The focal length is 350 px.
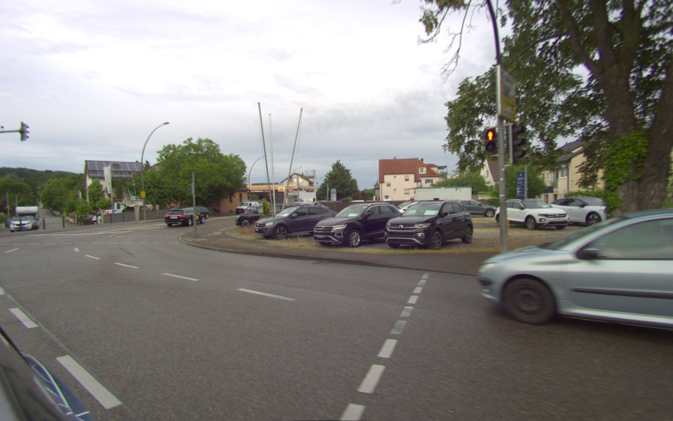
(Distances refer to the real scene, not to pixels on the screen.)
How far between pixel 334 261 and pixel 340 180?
56974mm

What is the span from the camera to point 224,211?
54.6 metres

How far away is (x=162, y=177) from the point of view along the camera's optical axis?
160 feet

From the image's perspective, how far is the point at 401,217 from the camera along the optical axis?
11.8 meters

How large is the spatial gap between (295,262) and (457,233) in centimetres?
584

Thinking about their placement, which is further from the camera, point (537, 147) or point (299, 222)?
point (299, 222)

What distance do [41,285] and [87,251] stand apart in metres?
8.01

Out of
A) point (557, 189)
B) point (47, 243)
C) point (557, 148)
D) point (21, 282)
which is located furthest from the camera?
point (557, 189)

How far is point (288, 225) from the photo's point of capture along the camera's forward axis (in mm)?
16162

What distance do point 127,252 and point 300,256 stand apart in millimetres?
7750

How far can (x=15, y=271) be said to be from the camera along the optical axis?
371 inches

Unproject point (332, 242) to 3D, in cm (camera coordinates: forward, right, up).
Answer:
(1217, 4, -111)

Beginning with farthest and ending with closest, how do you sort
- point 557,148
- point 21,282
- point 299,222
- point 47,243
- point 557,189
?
1. point 557,189
2. point 47,243
3. point 299,222
4. point 557,148
5. point 21,282

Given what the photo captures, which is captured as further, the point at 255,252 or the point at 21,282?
the point at 255,252

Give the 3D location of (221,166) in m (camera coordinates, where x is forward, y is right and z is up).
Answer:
(47.74, -15.07, 5.73)

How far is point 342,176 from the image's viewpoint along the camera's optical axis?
225 feet

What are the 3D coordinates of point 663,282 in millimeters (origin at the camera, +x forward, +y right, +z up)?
(3571, 3391, -723)

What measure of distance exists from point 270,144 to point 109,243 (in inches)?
398

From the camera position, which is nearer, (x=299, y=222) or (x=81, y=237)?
(x=299, y=222)

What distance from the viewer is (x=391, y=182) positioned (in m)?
77.6

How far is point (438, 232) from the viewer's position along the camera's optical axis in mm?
11136

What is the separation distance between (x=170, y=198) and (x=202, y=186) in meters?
3.95

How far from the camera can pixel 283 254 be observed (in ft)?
37.3
